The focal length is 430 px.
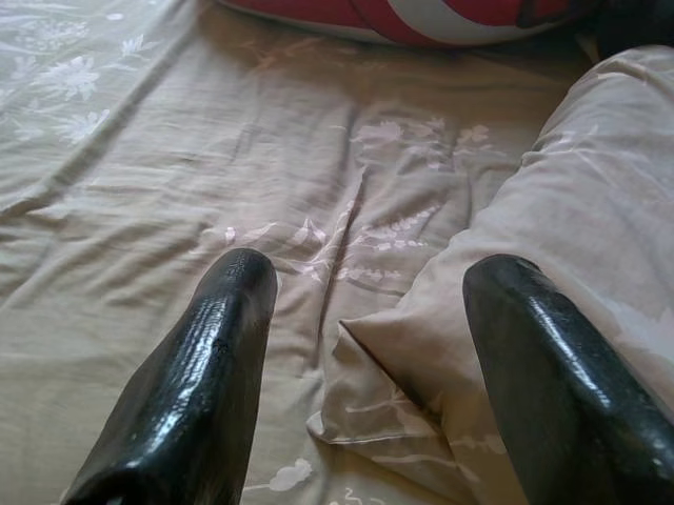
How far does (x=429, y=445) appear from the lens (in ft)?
0.977

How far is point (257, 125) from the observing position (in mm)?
527

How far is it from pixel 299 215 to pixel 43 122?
32.7 centimetres

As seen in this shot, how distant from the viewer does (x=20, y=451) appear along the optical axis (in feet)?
0.980

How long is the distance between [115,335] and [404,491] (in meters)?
0.261

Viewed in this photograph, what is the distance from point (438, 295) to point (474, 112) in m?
0.377

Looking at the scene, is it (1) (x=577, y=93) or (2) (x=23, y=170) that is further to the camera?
(1) (x=577, y=93)

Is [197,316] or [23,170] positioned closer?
[197,316]

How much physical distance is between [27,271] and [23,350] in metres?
0.078

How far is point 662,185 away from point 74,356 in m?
0.514

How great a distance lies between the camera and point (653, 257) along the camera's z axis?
309mm

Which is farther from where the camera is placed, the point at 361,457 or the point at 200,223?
the point at 200,223

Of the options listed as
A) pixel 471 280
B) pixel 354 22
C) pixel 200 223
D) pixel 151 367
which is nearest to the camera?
pixel 151 367

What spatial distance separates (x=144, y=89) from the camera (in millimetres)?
545

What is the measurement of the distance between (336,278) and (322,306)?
0.034 meters

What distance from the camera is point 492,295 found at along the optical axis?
0.089m

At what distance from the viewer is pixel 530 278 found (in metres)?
0.085

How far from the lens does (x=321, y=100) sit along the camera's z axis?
0.567m

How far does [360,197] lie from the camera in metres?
0.472

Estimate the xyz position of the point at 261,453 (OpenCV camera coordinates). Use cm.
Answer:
(-5.7, 14.8, 31.1)

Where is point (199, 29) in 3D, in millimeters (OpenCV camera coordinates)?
(-212, -340, 638)

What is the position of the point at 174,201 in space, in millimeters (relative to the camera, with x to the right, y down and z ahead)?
(-172, -54, 442)

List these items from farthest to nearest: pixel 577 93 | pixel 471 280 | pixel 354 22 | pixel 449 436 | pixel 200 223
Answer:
pixel 354 22 → pixel 577 93 → pixel 200 223 → pixel 449 436 → pixel 471 280
